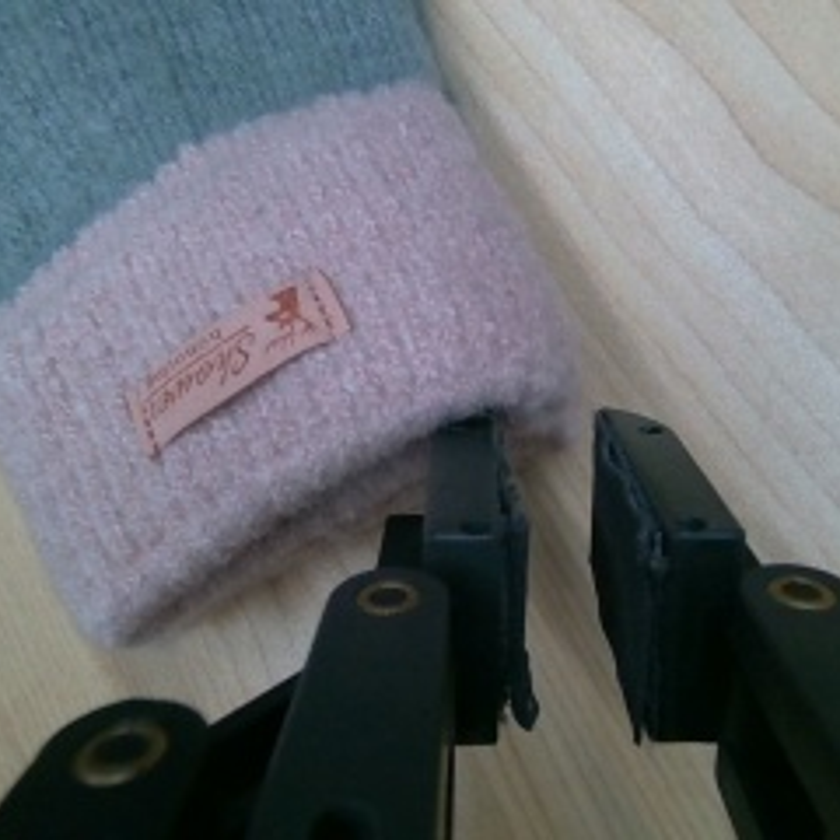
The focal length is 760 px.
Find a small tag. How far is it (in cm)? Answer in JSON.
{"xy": [288, 323], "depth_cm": 9.9}
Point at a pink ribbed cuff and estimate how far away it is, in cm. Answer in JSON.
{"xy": [344, 190], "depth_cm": 10.7}
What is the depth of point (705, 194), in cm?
13.5
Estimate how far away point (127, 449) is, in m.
0.101
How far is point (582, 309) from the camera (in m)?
0.133
